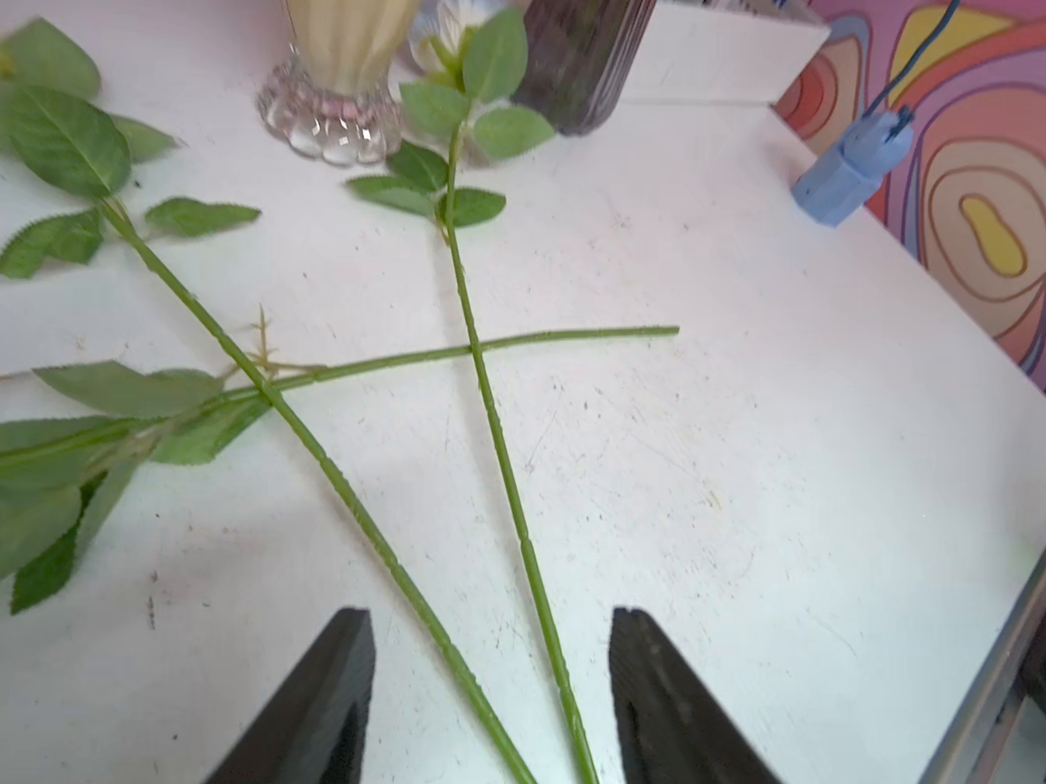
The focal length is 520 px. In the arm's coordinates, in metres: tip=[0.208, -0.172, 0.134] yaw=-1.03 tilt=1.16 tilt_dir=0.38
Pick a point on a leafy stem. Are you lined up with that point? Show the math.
Leafy stem: pixel (115, 211)
Spot straight below the gripper: (370, 707)
Gap right in the picture ~ -0.146 m
Gap up in the picture ~ 0.180 m
Picture right, in the arm's axes = (cos(yaw), sin(yaw)) = (cos(-1.03), sin(-1.03)) = (0.515, -0.857)
Picture up, in the arm's axes = (-sin(yaw), cos(yaw)) = (0.857, 0.515)
Move = gap right * picture right + gap up * picture up = -0.146 * (0.515, -0.857) + 0.180 * (0.857, 0.515) = (0.079, 0.218) m
Goal = tip + move = (0.208, -0.172) + (0.079, 0.218) = (0.287, 0.046) m
Distance to move = sqrt(0.079**2 + 0.218**2) = 0.232 m
Lined up (within 0.02 m)? 0.232 >= 0.02, so no
